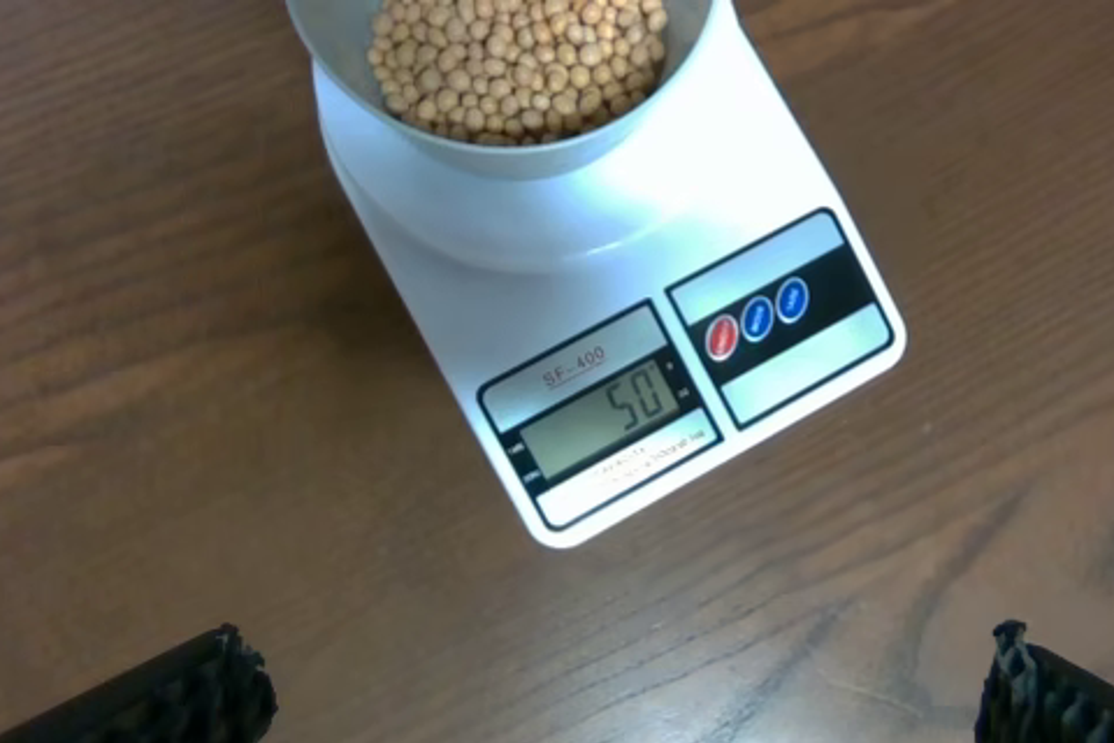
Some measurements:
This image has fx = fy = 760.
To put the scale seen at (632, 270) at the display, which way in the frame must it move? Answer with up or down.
down
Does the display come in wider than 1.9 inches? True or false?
false
